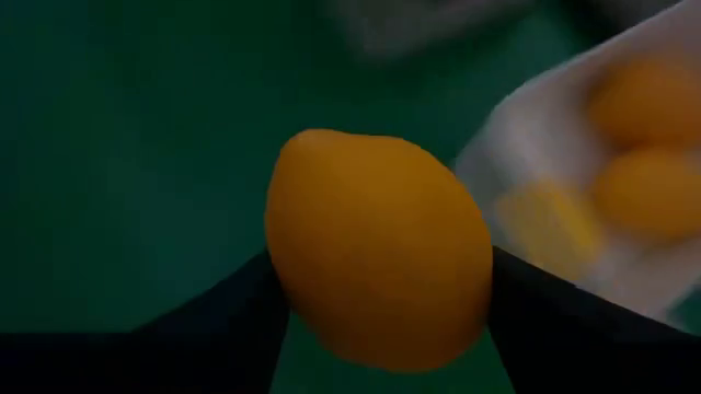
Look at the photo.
**Is the yellow-orange citrus fruit at pixel column 378, row 235 small enough across to fit a 32 mm opening?**
No.

**Estimate the camera's range to the yellow-orange citrus fruit at pixel column 378, row 235. Use millimetres. Number only.**
76

